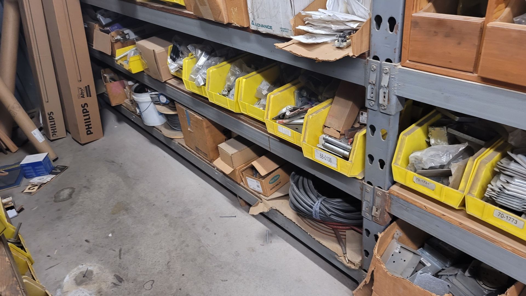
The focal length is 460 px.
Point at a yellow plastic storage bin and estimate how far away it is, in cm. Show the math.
Location: (424, 183)
Endpoints: (400, 134), (464, 200)
Size in the image = √((464 - 400)² + (200 - 134)²) = 92 px
Physical size ≈ 27.5 cm
Depth = focal length · physical size / size in the image = 460 · 27.5 / 92 = 137.5 cm
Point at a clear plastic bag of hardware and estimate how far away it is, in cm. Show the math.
Location: (434, 156)
Endpoints: (407, 165), (467, 146)
Size in the image = √((467 - 407)² + (165 - 146)²) = 63 px
Physical size ≈ 18.7 cm
Depth = focal length · physical size / size in the image = 460 · 18.7 / 63 = 136.5 cm
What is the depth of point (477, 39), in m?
1.113
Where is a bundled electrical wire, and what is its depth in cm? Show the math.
Location: (324, 207)
Endpoints: (291, 178), (360, 232)
Size in the image = √((360 - 291)² + (232 - 178)²) = 88 px
Physical size ≈ 35.9 cm
Depth = focal length · physical size / size in the image = 460 · 35.9 / 88 = 187.7 cm
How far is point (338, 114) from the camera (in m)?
1.576
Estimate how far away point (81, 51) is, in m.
2.945
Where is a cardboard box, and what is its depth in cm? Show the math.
Location: (201, 133)
Endpoints: (176, 104), (219, 156)
Size in the image = √((219 - 176)² + (156 - 104)²) = 67 px
Physical size ≈ 35.5 cm
Depth = focal length · physical size / size in the image = 460 · 35.5 / 67 = 243.7 cm
